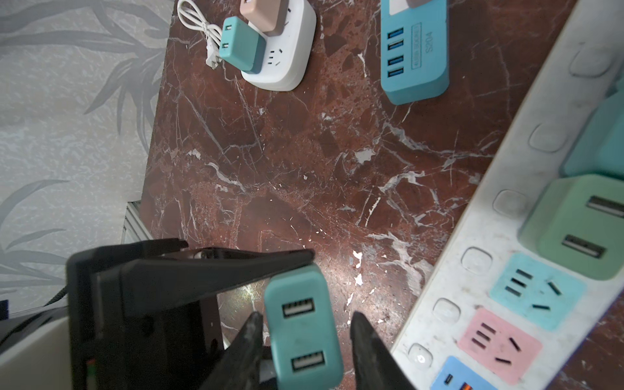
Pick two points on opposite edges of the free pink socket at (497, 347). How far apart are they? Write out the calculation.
Physical size ≈ 3.4 cm
Opposite edges: (485, 366), (512, 324)
Size in the image = √((512 − 485)² + (366 − 324)²) = 50 px
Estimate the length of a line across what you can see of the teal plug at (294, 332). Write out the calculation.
Physical size ≈ 2.5 cm
Opposite edges: (270, 337), (334, 324)
Size in the image = √((334 − 270)² + (337 − 324)²) = 65 px
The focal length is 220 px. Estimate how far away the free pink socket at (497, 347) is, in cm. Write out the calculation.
Depth = focal length × physical size ÷ size in the image = 220 × 3.4 ÷ 50 = 15.0 cm
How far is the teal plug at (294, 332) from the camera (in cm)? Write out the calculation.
Depth = focal length × physical size ÷ size in the image = 220 × 2.5 ÷ 65 = 8.5 cm
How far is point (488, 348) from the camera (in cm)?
15.1
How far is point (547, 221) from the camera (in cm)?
10.8
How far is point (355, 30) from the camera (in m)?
0.241
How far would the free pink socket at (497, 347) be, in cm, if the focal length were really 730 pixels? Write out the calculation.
Depth = focal length × physical size ÷ size in the image = 730 × 3.4 ÷ 50 = 49.6 cm
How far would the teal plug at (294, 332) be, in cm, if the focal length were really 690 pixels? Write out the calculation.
Depth = focal length × physical size ÷ size in the image = 690 × 2.5 ÷ 65 = 26.5 cm
